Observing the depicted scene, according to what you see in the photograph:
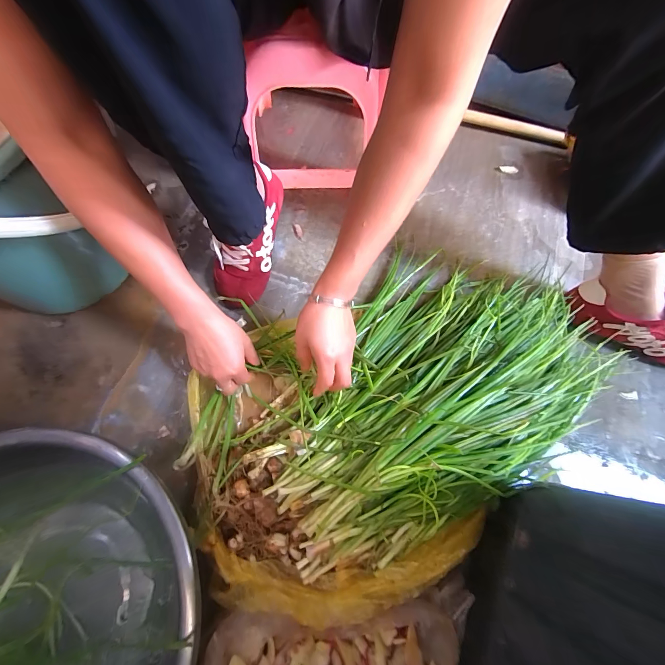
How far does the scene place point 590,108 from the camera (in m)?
0.330

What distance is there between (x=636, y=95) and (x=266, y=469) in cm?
56.6

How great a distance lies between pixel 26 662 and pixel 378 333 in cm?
54.7

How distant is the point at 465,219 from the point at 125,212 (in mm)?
570

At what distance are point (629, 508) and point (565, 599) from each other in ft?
0.294

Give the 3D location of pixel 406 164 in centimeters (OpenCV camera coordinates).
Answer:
(6.5, -14.8, 28.1)

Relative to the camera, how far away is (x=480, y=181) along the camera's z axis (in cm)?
66.7

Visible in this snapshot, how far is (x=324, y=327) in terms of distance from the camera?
38.2 cm

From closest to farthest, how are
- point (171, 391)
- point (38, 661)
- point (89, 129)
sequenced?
1. point (89, 129)
2. point (38, 661)
3. point (171, 391)

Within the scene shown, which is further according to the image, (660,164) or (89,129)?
(660,164)

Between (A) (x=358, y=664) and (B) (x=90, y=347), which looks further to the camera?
(B) (x=90, y=347)

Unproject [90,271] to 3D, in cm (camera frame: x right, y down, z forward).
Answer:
(-37.7, -9.6, 49.8)

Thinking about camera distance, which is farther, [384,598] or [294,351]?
[294,351]

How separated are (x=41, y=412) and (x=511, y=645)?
64.8 cm

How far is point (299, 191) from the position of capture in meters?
0.644

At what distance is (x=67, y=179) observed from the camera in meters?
0.291

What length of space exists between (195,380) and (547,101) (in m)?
0.830

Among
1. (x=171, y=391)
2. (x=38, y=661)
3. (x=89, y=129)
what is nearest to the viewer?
(x=89, y=129)

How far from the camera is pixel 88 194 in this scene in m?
0.301

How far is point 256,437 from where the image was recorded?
1.484 feet

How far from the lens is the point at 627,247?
0.392 metres

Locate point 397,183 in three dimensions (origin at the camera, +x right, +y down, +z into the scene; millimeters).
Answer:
(60, -137, 295)

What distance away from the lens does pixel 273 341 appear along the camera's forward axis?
494 mm
